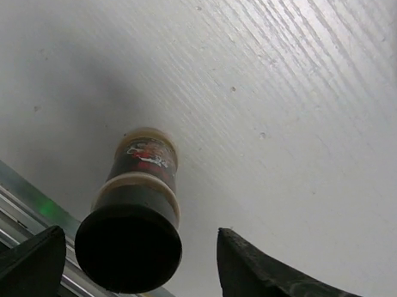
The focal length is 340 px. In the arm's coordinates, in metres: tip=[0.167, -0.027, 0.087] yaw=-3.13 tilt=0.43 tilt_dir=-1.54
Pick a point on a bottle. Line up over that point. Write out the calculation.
Bottle: at (132, 232)
Where the gripper would land: (139, 234)
Offset right in the image ~ -0.001 m
Offset up in the image ~ 0.016 m
Image right, in the arm's axes = (cos(yaw), sin(yaw)) = (cos(-3.13), sin(-3.13)) = (-1.000, -0.012)
Image up, in the arm's axes = (-sin(yaw), cos(yaw)) = (0.012, -1.000)
Move = offset right * image right + offset up * image up = -0.001 * (-1.000, -0.012) + 0.016 * (0.012, -1.000) = (0.001, -0.016) m
Goal = tip + move = (0.167, -0.027) + (0.001, -0.016) = (0.168, -0.043) m
Distance to move = sqrt(0.001**2 + (-0.016)**2) = 0.016 m
Lined up already (within 0.02 m)? 0.016 < 0.02, so yes
